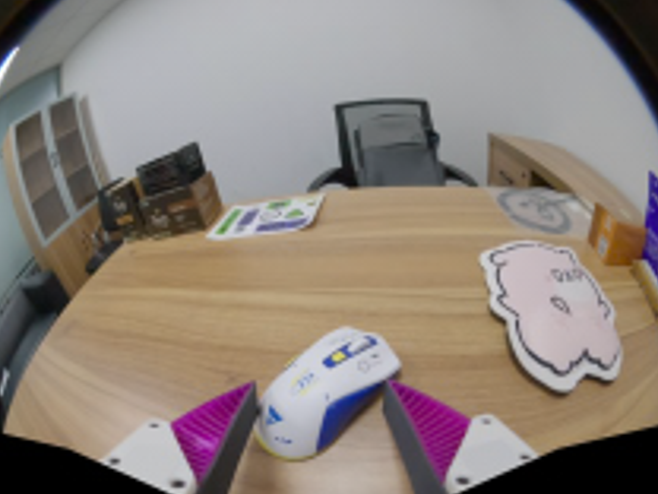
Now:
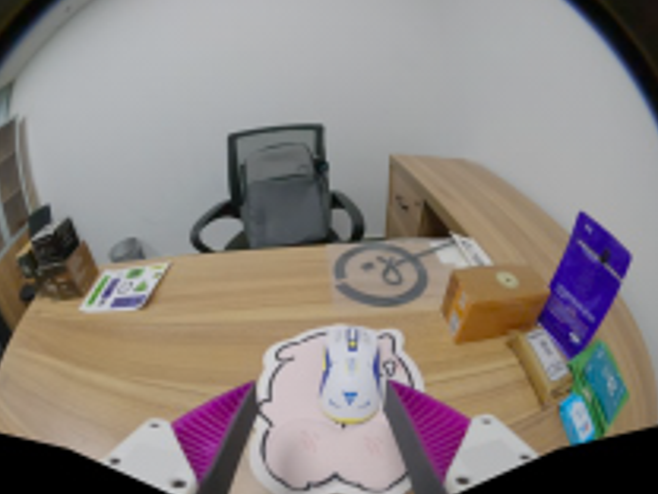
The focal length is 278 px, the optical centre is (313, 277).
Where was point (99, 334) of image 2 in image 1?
[246, 255]
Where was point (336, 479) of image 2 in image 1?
[585, 358]
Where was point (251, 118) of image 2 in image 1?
[349, 94]
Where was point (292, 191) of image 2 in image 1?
[408, 158]
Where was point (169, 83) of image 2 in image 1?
[259, 59]
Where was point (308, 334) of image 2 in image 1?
[508, 245]
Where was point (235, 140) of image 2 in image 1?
[342, 110]
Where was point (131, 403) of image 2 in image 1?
[324, 317]
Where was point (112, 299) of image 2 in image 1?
[254, 225]
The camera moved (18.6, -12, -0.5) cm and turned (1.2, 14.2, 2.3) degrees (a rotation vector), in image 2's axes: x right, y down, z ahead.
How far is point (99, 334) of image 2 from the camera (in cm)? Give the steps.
Match in image 1: (246, 255)
Lens distortion: too large to triangulate
Estimated depth ≈ 37.7 cm
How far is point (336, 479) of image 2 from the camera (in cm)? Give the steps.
Match in image 1: (585, 358)
Lens distortion: too large to triangulate
Estimated depth ≈ 20.8 cm
